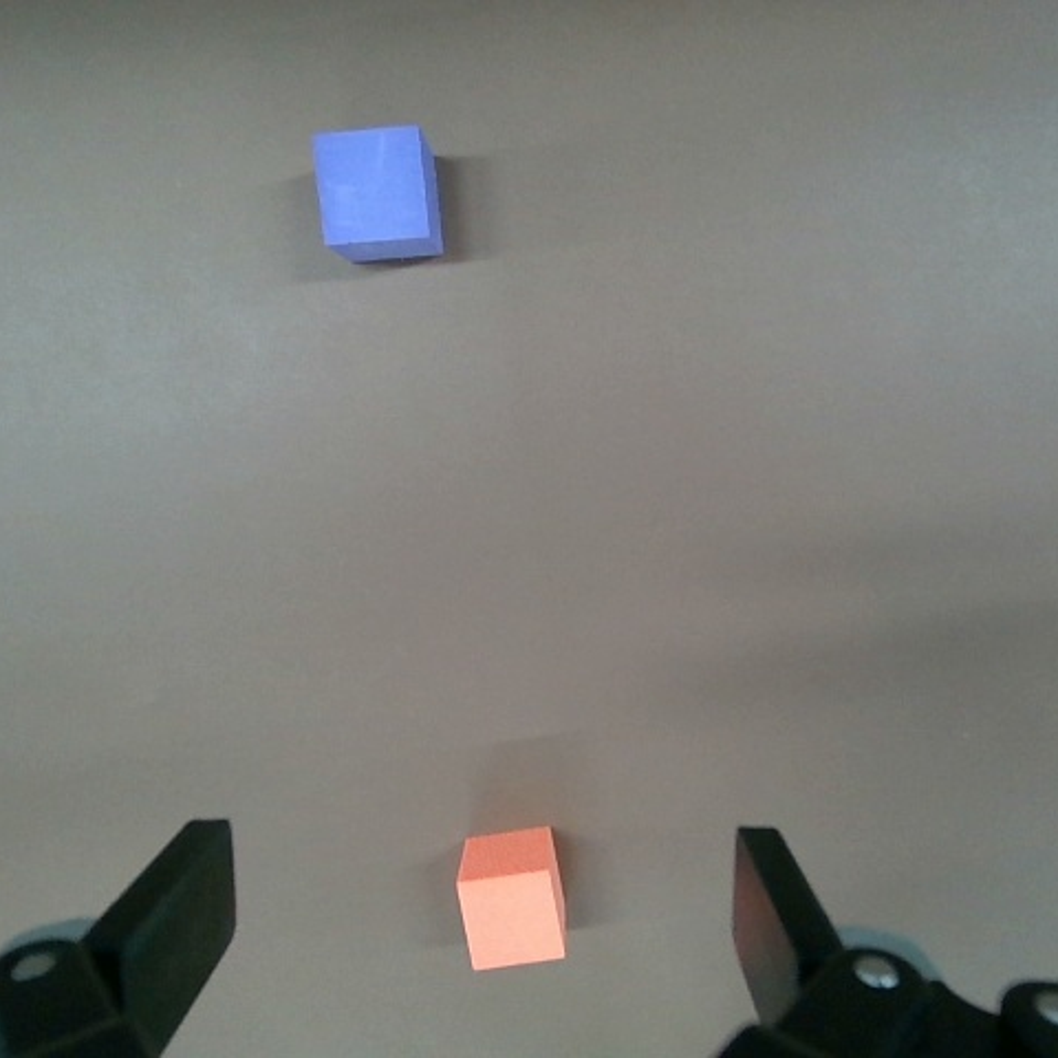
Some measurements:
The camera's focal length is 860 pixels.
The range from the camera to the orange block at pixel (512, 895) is five hundred forty-three millimetres.
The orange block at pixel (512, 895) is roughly sixty-eight millimetres across.
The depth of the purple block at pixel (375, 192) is four hundred seventy-one millimetres.
